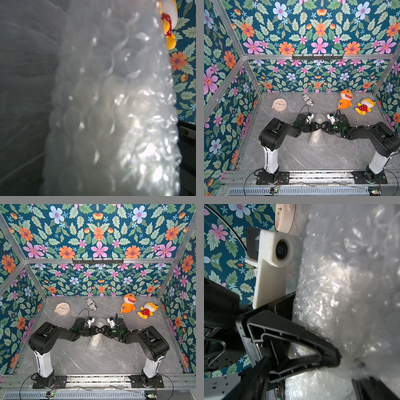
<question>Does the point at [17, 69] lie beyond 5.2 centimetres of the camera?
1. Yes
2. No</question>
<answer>1. Yes</answer>
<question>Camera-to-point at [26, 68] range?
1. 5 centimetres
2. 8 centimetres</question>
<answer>2. 8 centimetres</answer>
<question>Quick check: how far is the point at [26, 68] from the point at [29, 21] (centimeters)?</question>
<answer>3 centimetres.</answer>
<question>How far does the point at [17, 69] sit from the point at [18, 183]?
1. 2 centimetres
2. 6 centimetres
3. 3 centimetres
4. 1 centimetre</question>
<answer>2. 6 centimetres</answer>
